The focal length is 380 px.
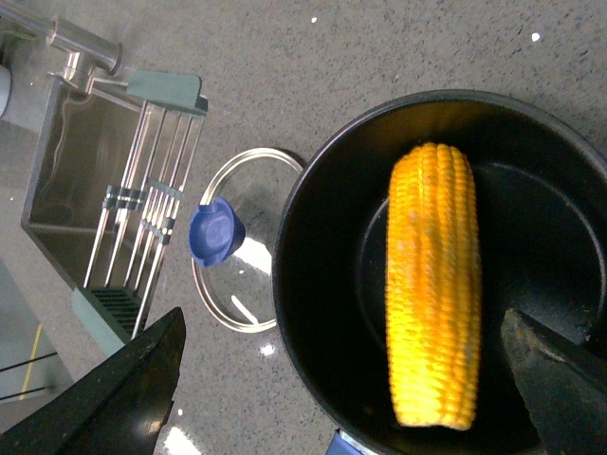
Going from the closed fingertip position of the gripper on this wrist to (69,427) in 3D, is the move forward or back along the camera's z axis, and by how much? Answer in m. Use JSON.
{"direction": "back", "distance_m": 0.040}

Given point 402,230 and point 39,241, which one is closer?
point 402,230

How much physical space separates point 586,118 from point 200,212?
0.28 meters

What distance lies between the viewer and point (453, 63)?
254mm

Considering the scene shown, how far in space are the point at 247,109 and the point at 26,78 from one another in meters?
0.93

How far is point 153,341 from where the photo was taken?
83 mm

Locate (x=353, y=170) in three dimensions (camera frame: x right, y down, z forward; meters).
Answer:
(0.030, -0.038, 0.232)

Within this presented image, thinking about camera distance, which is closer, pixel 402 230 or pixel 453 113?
pixel 453 113

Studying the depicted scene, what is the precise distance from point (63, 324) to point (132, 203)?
0.25 metres

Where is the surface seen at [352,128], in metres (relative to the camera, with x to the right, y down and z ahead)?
(0.026, -0.055, 0.200)

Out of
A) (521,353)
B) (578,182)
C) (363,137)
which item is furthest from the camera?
(363,137)

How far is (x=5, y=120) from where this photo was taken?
108.0 cm

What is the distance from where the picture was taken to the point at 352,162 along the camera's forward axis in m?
0.23

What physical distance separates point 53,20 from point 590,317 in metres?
0.73

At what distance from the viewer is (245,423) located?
0.34 meters

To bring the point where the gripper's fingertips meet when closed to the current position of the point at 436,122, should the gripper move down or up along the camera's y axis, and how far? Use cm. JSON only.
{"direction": "up", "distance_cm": 7.8}

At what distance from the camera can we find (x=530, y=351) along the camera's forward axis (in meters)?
0.09

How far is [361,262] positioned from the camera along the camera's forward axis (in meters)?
0.28

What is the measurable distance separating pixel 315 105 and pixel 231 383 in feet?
0.87

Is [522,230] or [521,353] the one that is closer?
[521,353]

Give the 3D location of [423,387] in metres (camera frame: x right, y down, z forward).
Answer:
(0.060, 0.078, 0.190)

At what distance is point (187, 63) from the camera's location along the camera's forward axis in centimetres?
47.3

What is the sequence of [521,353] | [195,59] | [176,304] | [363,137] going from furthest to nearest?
[195,59], [176,304], [363,137], [521,353]

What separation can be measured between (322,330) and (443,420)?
8.7 centimetres

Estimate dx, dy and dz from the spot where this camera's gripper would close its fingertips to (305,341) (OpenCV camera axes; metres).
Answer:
(-0.007, 0.044, 0.129)

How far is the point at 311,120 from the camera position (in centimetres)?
32.9

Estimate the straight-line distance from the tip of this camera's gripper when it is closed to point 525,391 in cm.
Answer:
5.0
